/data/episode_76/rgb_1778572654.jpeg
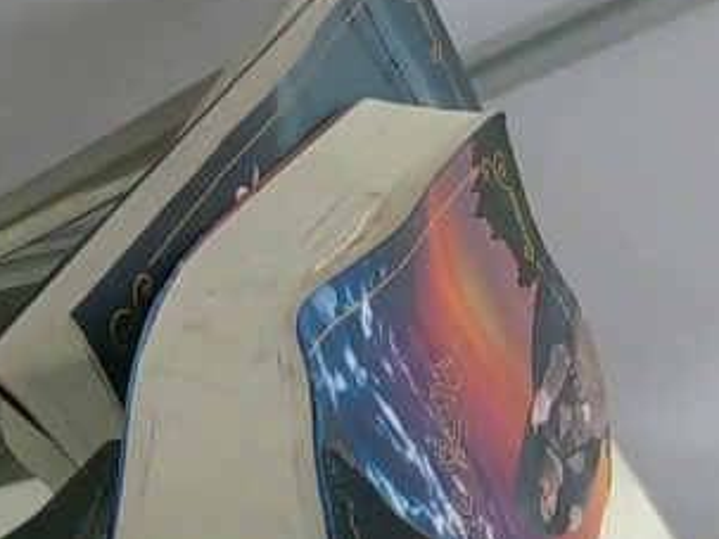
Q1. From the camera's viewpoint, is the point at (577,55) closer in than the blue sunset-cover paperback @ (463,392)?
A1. no

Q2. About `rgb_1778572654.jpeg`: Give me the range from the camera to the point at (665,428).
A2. approximately 0.591 metres

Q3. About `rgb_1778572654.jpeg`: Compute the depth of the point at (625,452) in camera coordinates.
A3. approximately 0.604 metres

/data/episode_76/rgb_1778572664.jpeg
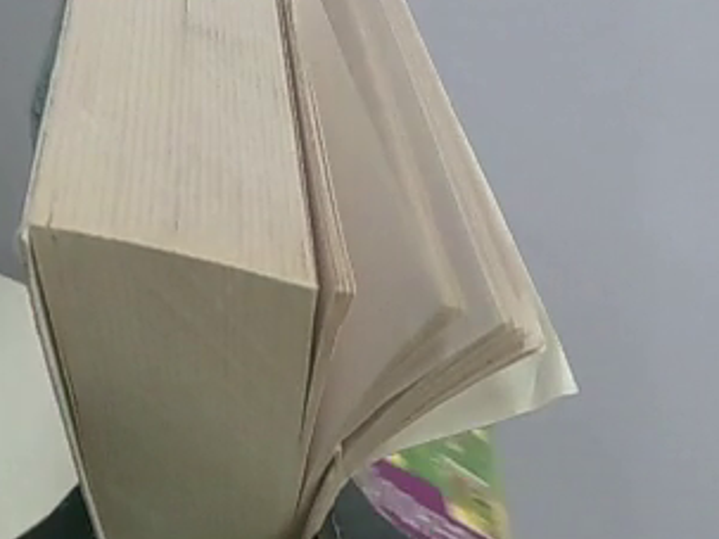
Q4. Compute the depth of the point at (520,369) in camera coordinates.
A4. approximately 0.110 metres

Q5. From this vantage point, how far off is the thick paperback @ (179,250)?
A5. approximately 0.077 metres

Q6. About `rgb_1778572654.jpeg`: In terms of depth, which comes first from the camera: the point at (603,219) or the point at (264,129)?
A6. the point at (264,129)

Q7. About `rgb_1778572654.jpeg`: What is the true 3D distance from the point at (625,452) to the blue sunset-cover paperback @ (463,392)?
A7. approximately 0.432 metres

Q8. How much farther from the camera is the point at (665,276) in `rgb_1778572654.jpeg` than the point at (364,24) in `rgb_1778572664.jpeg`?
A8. 0.456 metres

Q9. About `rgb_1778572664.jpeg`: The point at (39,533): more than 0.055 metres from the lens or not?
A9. yes

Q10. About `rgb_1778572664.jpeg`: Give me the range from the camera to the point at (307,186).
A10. approximately 0.096 metres

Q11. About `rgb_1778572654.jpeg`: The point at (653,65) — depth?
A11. approximately 0.561 metres

